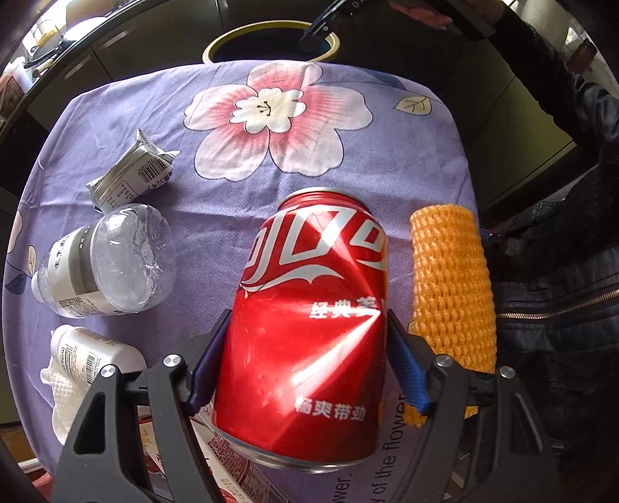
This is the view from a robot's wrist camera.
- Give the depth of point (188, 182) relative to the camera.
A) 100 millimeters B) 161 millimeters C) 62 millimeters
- B)
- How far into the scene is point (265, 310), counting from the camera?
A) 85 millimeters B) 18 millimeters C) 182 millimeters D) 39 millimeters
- A)
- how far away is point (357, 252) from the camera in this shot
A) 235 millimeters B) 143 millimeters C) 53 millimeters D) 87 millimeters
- D)
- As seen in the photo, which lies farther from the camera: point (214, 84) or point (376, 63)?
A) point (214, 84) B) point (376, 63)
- B)
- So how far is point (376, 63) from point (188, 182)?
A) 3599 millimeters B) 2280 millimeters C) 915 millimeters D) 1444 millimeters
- C)
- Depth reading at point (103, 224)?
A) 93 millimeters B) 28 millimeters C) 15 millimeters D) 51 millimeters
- A)
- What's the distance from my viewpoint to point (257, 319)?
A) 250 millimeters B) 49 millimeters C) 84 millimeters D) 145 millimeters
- C)
